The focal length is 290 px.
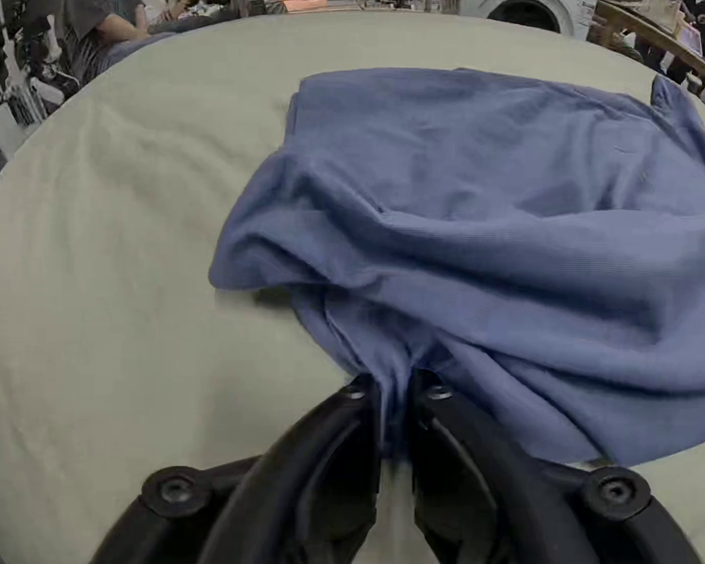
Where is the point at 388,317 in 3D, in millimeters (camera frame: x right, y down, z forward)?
(13, 13, 110)

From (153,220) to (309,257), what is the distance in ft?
0.348

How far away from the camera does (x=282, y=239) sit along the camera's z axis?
11.4 cm

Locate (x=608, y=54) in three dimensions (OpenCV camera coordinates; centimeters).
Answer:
(73.0, -64.9, 43.3)

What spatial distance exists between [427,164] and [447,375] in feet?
0.341

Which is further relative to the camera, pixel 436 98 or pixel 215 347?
pixel 436 98

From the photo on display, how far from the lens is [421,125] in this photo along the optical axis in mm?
156

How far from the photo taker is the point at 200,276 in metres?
0.123

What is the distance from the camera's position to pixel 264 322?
0.114 metres

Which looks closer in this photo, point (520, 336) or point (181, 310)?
point (520, 336)

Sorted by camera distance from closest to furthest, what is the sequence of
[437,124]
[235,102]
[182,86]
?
[437,124]
[235,102]
[182,86]

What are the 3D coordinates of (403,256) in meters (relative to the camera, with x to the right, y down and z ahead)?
(0.020, -0.010, 0.114)

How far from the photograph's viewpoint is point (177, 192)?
0.153 m

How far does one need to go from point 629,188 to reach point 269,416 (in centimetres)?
23.4

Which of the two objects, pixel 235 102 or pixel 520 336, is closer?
pixel 520 336

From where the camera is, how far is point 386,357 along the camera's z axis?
103 mm

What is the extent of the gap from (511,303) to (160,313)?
5.81 inches

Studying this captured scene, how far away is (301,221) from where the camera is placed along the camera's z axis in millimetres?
120

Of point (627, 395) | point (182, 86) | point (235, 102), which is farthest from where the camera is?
point (182, 86)

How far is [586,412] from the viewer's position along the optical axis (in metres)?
0.081

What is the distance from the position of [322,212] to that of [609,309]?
0.425 feet

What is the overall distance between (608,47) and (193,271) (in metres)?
1.630

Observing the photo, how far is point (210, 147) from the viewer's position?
0.571ft
